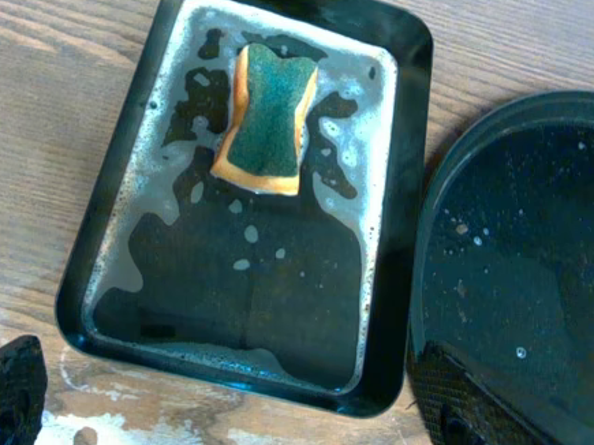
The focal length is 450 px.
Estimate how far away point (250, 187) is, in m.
0.28
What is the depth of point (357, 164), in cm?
31.0
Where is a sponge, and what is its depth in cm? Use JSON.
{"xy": [257, 163], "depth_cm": 27.0}
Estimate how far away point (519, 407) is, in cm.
6.4
